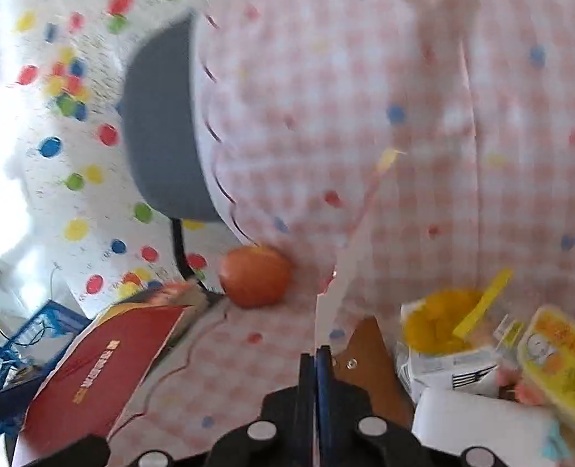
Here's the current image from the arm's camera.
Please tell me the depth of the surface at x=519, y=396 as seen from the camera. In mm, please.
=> roughly 165mm
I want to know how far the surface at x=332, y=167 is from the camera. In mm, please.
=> roughly 297mm
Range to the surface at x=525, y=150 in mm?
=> roughly 216mm
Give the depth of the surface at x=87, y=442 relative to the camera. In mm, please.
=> roughly 105mm
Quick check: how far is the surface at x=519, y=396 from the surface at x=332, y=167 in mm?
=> roughly 234mm
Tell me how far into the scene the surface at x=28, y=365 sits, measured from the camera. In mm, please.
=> roughly 287mm
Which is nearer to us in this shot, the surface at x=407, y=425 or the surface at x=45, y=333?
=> the surface at x=407, y=425
